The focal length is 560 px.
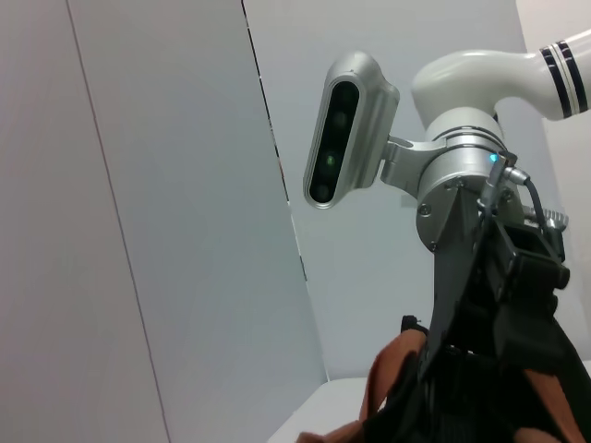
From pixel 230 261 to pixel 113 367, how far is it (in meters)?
0.255

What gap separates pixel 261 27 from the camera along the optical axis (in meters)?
0.943

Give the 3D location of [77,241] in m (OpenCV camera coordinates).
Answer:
(-0.194, 0.016, 0.519)

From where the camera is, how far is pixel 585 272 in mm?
833

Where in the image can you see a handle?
(389,387)

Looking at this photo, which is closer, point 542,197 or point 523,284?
point 523,284

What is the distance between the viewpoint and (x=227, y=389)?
69.4 centimetres

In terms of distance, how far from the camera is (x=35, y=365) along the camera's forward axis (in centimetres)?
45.6

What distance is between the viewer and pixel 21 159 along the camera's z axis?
1.583 feet

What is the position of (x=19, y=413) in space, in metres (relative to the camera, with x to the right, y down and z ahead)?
(-0.206, 0.146, 0.435)

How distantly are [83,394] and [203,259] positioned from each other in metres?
0.241

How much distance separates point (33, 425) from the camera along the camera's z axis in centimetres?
44.4

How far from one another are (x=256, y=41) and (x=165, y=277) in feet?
1.627

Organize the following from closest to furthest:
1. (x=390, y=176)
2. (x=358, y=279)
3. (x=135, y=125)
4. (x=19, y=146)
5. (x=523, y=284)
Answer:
(x=523, y=284)
(x=390, y=176)
(x=19, y=146)
(x=135, y=125)
(x=358, y=279)

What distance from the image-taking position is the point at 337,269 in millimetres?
947

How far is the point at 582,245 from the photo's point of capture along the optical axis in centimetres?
82.6

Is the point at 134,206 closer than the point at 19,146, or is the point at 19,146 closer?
the point at 19,146

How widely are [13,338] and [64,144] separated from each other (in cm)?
18.5
